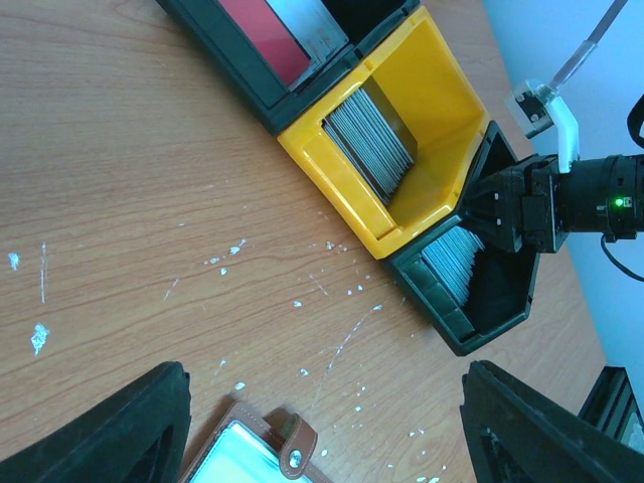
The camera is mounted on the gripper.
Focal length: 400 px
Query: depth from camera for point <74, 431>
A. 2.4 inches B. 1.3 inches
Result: A. 2.4 inches
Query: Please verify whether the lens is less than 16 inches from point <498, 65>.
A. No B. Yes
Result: A. No
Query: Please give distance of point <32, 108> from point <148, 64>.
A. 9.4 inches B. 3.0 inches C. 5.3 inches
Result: B. 3.0 inches
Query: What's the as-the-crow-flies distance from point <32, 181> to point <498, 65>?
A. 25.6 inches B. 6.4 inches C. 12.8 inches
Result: A. 25.6 inches
